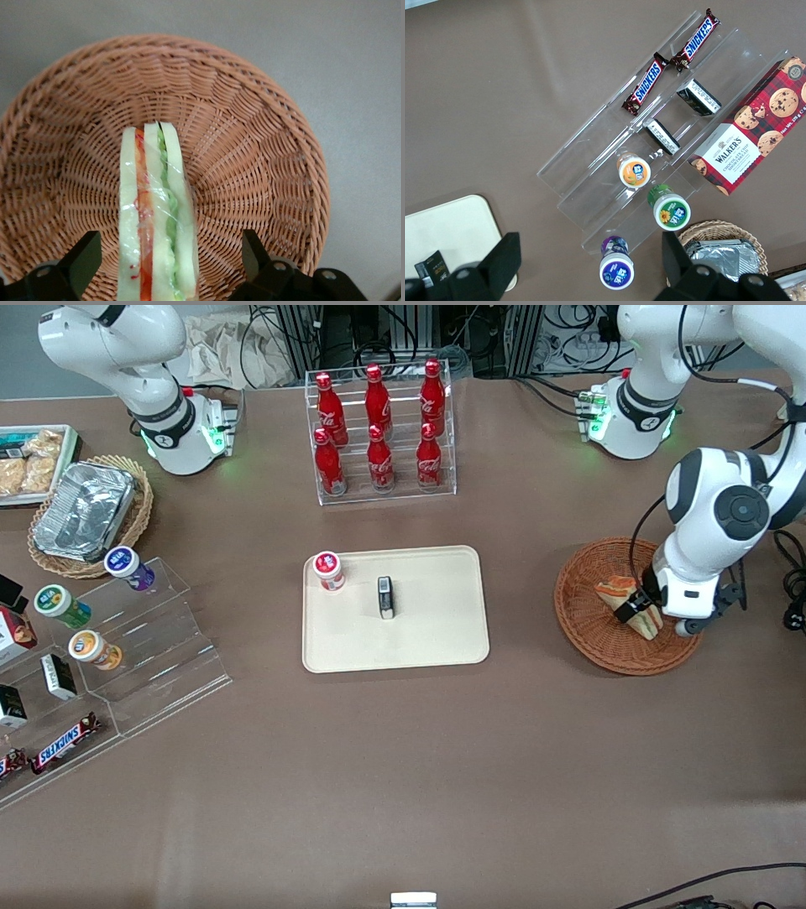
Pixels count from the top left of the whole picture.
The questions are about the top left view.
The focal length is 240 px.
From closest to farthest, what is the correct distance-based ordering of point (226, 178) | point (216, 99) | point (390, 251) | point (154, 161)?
point (154, 161), point (216, 99), point (226, 178), point (390, 251)

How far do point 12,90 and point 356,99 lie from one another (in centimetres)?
34.2

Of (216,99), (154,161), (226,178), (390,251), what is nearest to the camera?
(154,161)

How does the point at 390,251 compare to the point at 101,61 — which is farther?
the point at 390,251

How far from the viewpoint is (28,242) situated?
0.751 ft

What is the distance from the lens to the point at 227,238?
0.836ft

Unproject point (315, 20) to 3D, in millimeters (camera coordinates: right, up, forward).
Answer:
(105, 124, 225)

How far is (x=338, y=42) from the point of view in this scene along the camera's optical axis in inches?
8.97

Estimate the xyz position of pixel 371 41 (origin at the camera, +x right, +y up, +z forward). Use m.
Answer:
(0.159, 0.105, 0.227)

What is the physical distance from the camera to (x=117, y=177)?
0.243 meters

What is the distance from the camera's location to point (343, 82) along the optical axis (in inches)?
9.25

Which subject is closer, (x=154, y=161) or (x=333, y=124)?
(x=154, y=161)

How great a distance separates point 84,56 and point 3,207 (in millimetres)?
149

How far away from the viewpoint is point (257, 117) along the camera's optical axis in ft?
0.695

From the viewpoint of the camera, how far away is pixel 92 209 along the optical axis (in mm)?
249

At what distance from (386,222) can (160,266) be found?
0.827ft

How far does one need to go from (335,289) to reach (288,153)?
5.21 inches

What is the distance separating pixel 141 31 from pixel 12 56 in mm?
129

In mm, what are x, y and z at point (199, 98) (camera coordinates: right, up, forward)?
(-2, 52, 229)

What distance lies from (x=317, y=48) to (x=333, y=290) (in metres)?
0.214

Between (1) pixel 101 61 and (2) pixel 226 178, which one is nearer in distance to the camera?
(1) pixel 101 61

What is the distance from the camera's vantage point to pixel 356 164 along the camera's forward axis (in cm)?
25.0

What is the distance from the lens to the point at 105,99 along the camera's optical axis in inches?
8.78
